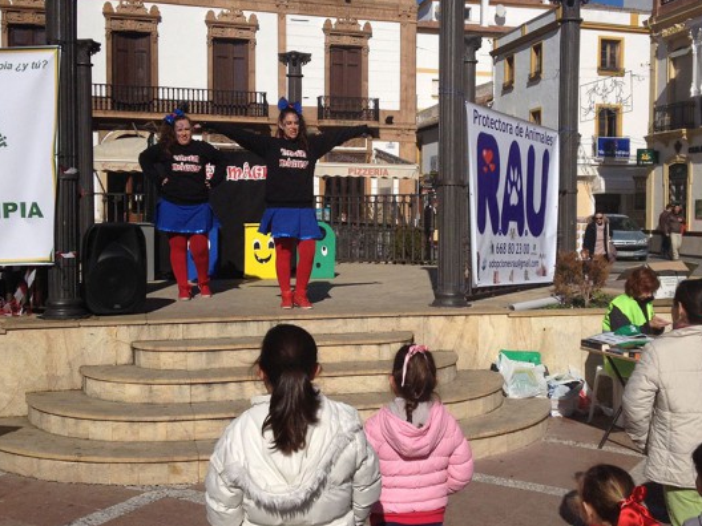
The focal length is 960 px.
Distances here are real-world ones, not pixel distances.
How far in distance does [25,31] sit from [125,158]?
15.3 meters

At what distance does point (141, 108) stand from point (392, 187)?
30.7ft

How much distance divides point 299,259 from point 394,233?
7392 millimetres

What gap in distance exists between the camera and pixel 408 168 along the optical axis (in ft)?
93.5

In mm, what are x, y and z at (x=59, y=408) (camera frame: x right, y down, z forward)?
(-2064, 1034, 6912)

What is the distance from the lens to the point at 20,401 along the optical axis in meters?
7.51

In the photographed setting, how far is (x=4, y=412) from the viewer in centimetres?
751

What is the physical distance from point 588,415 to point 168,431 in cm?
372

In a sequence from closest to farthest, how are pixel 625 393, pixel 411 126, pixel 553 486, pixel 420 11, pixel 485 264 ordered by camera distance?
pixel 625 393, pixel 553 486, pixel 485 264, pixel 411 126, pixel 420 11

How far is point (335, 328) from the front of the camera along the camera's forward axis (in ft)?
26.7

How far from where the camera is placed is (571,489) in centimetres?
616

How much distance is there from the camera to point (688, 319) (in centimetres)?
436

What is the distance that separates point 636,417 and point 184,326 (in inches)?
175

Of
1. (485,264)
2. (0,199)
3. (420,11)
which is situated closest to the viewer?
(0,199)

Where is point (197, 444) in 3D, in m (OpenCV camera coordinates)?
(-1.04, 1.23, 6.54)

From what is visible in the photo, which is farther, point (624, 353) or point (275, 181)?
point (275, 181)

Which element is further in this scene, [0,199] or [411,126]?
[411,126]

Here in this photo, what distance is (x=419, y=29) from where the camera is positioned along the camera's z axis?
172 feet

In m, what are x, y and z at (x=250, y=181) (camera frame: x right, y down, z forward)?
(-1.39, -1.14, 13.50)

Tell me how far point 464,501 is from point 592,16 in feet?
122

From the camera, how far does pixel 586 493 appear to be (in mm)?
3073

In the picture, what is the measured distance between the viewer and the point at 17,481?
6.41 meters

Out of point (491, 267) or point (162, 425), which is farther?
point (491, 267)
